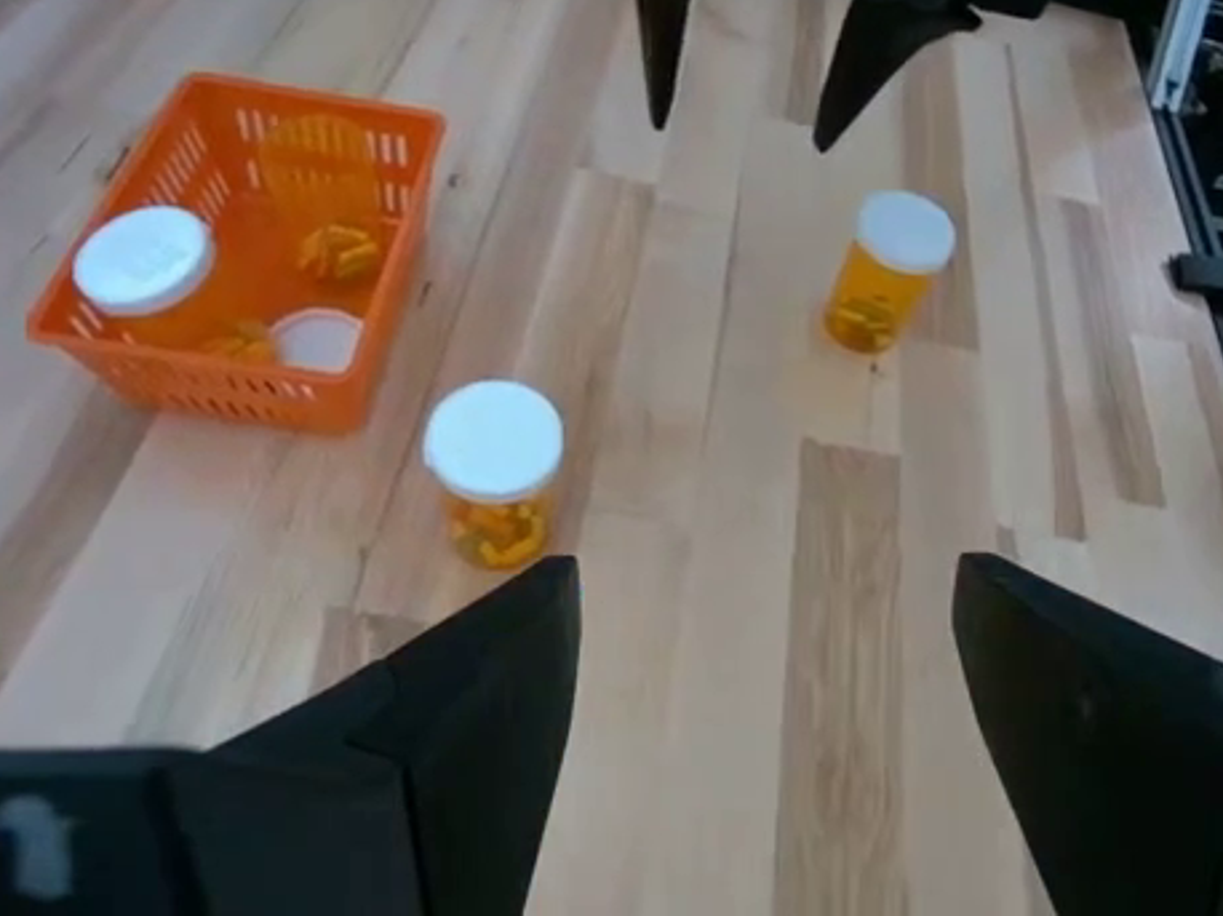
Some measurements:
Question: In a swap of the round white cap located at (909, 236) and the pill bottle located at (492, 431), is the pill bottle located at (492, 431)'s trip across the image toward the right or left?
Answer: Right.

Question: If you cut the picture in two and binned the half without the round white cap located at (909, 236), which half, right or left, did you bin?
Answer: Left.

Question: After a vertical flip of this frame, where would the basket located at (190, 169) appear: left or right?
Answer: Left.

